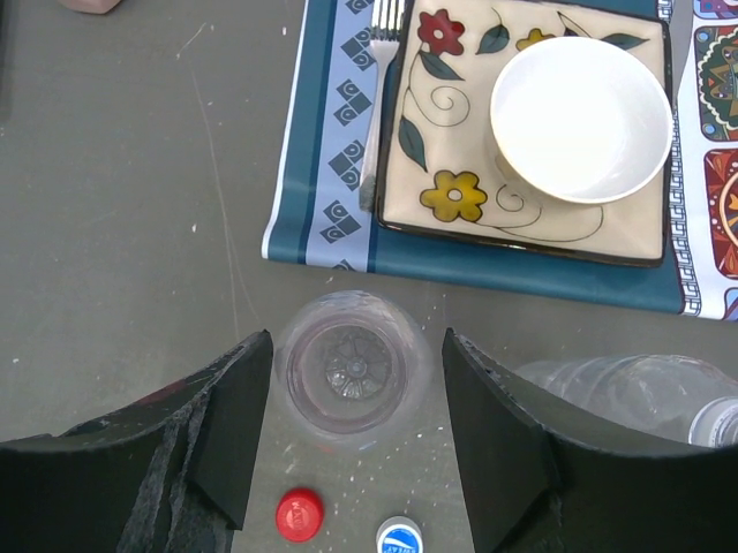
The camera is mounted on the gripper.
If the red cap near (x=301, y=507) rolls and bumps the bottle near (x=675, y=398), does the bottle near (x=675, y=398) get pushed left or right as the camera sees it? Answer in JSON.
Answer:
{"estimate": "right"}
After the wrist spins the camera half a turn around its viewing axis, where would the red cap near (x=301, y=507) be relative to the bottle near (x=675, y=398): right or left? Answer in JSON.
Answer:
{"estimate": "right"}
Using the usual image convention with the origin at the top-left corner, which has a smaller row index: the red cap near (x=301, y=507) or the bottle near (x=675, y=398)? Answer in JSON.
Answer:
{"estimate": "the bottle"}
